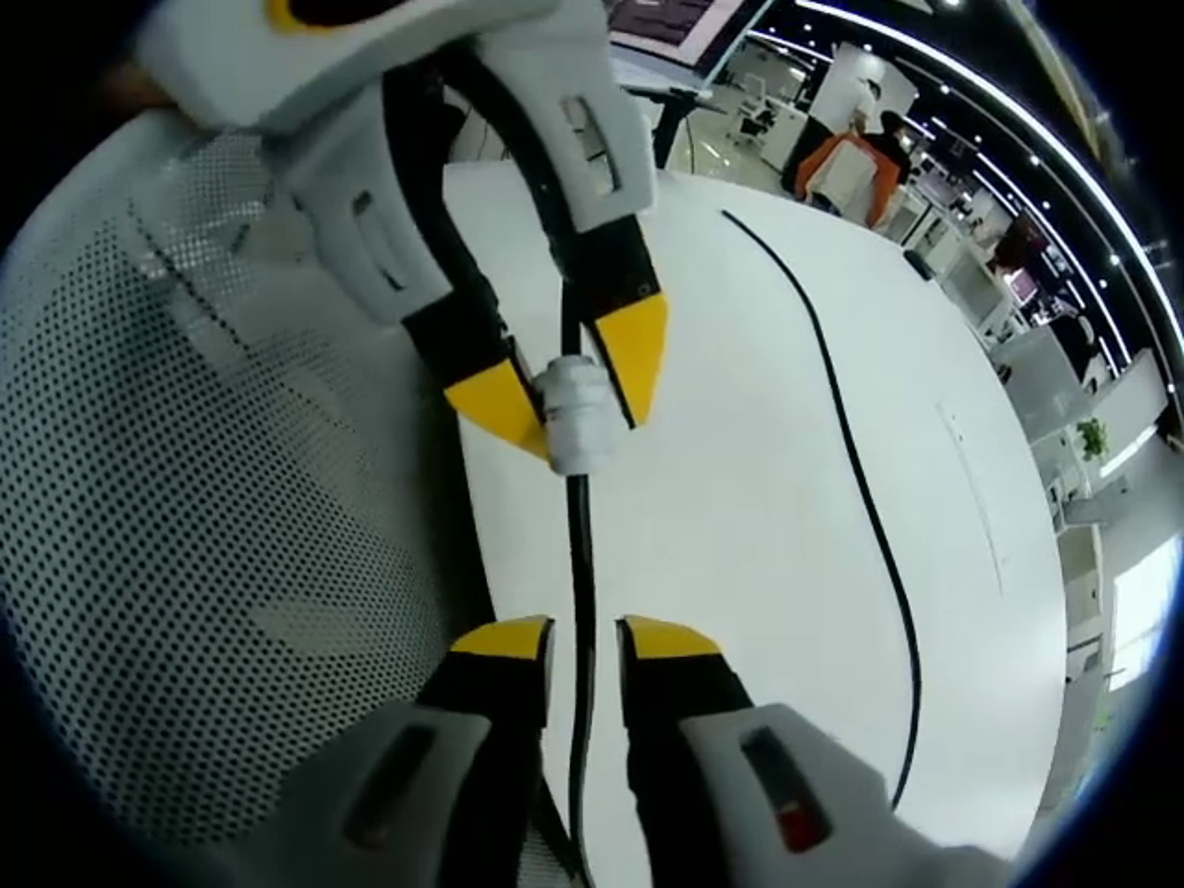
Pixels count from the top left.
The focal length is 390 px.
Quick question, how long is the gland at (572, 417)?
Answer: Around 1.3 in
how wide the gland at (572, 417) is?
Answer: Around 0.8 in
